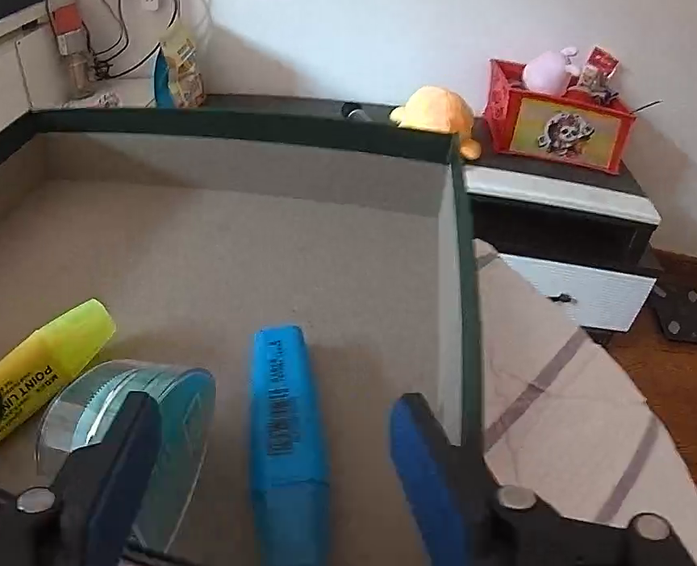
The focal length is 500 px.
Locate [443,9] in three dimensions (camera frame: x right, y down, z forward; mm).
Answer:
(249, -650, 1054)

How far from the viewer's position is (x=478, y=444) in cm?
12.6

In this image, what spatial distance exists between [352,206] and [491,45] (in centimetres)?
103.4

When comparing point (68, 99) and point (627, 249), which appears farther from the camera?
point (68, 99)

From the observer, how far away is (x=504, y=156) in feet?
3.44

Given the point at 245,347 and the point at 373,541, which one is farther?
the point at 245,347

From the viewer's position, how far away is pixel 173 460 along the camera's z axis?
5.15 inches

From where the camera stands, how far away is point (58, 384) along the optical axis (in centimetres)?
17.5

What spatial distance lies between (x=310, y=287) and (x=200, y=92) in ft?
3.62

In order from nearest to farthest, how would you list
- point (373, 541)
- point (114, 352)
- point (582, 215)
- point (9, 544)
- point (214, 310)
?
point (9, 544), point (373, 541), point (114, 352), point (214, 310), point (582, 215)

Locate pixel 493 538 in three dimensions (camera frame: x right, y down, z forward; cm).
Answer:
(2.6, 4.3, 7.4)

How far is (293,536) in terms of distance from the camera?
13.7 centimetres

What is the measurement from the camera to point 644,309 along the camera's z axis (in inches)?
52.15

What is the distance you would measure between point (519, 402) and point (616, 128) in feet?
3.42

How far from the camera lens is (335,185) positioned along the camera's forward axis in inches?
11.35

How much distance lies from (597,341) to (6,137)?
1.28m

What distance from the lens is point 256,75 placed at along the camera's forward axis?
3.943 ft

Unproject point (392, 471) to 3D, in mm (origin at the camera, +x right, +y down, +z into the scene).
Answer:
(18, 69, 173)

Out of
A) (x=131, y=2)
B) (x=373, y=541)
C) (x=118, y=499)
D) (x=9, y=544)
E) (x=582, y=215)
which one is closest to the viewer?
(x=9, y=544)

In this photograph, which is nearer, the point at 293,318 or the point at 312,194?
the point at 293,318

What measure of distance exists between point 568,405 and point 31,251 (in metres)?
0.29

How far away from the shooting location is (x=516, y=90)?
969mm

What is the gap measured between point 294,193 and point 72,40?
44.42 inches
